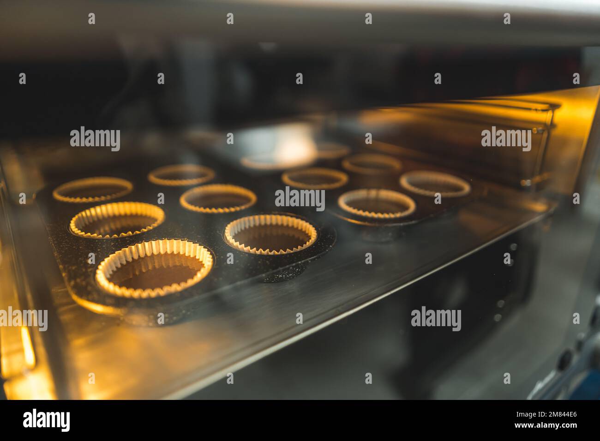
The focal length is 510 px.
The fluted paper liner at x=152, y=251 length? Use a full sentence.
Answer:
End to end, the fluted paper liner at x=152, y=251 spans about 2.7 inches.
